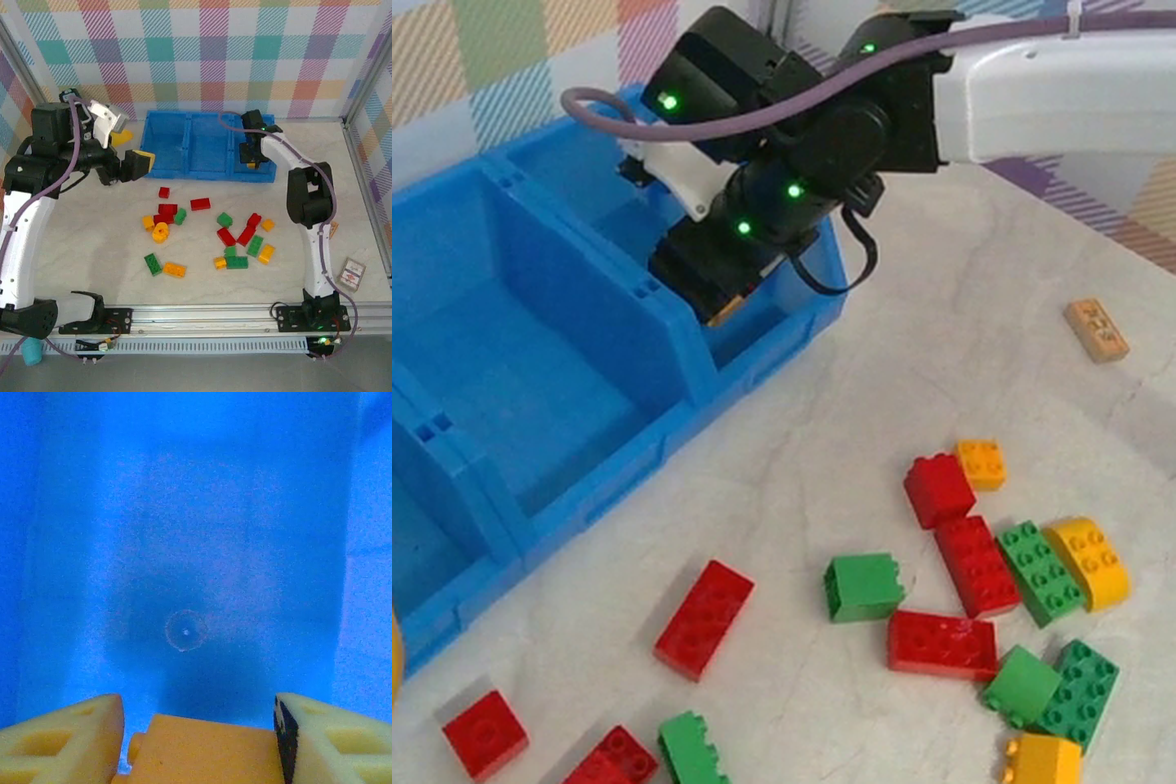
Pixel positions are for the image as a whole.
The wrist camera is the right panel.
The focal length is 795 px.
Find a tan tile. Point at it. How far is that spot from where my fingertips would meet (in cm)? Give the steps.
Where the fingertips would meet: at (792, 628), depth ~ 9.3 cm
Tan tile: at (1094, 329), depth ~ 68.9 cm
Ahead = object depth - fingertip depth = 68.9 - 9.3 = 59.6 cm
Right of the fingertips ~ 26.8 cm
Down from the fingertips ~ -3.5 cm
Total distance = sqrt(ahead**2 + right**2 + down**2) = sqrt(59.6**2 + 26.8**2 + (-3.5)**2) = 65.4 cm
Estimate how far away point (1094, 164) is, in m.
0.841
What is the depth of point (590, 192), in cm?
66.9
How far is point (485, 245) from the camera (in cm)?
60.1
